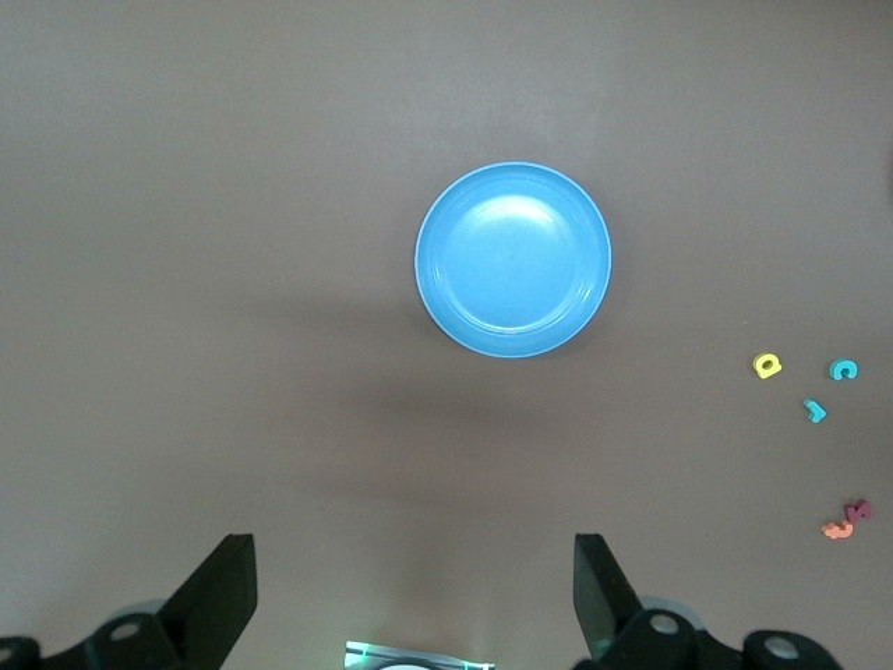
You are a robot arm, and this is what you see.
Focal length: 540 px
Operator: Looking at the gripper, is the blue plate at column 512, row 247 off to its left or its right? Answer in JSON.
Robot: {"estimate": "right"}
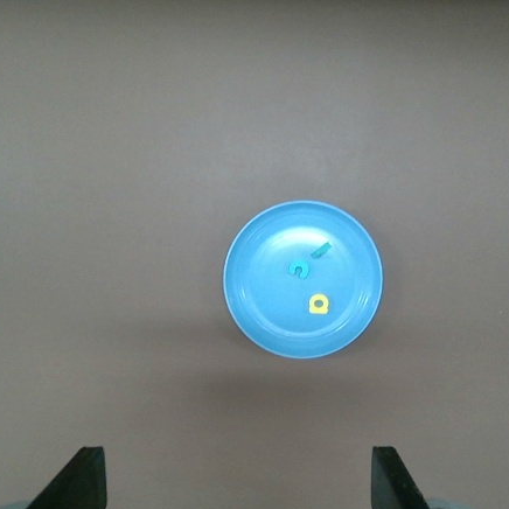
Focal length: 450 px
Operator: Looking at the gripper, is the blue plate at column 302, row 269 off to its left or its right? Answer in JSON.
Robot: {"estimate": "right"}
